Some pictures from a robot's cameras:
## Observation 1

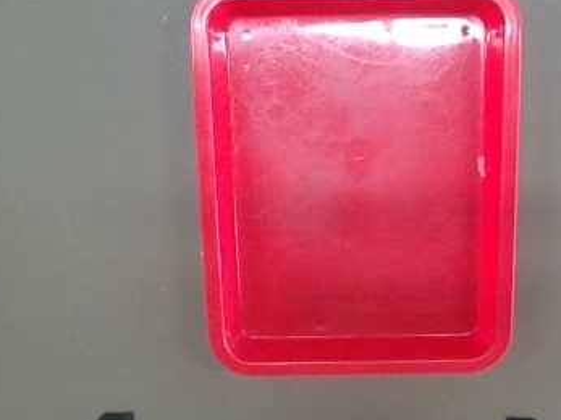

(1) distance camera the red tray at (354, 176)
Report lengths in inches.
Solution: 21.4
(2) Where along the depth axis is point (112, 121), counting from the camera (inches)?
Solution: 22.2
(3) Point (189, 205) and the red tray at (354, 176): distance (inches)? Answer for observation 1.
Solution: 5.8
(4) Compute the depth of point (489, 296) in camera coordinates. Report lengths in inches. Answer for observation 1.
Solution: 21.1
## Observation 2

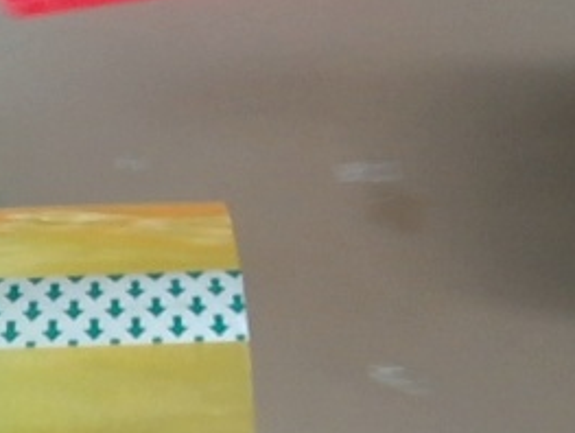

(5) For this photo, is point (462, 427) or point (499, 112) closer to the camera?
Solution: point (499, 112)
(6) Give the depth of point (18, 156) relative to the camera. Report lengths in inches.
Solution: 28.2
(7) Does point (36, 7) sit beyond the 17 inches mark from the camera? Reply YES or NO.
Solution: YES.
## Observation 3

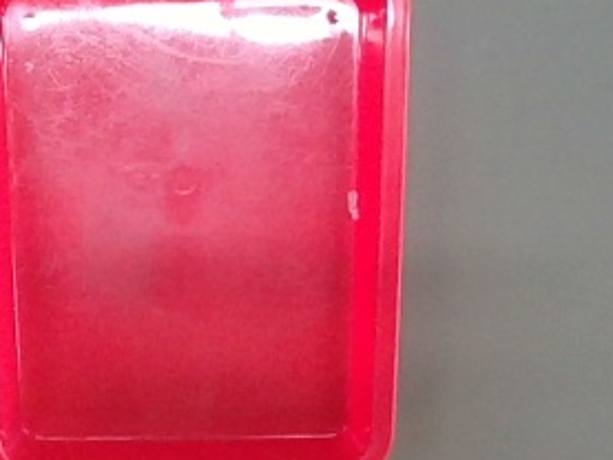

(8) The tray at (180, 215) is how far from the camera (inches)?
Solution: 21.2
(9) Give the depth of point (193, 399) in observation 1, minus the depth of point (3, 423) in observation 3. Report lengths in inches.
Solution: 3.2
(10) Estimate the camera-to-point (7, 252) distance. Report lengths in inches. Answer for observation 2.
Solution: 6.4
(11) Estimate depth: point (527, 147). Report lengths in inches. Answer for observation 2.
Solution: 15.9
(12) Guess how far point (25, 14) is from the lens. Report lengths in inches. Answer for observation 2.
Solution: 22.9
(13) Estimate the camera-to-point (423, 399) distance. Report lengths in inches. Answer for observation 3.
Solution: 22.8
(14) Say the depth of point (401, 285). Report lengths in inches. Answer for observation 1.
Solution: 21.9
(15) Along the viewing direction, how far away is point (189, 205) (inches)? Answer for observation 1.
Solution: 22.4
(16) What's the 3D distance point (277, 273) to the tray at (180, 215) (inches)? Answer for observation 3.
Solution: 2.9
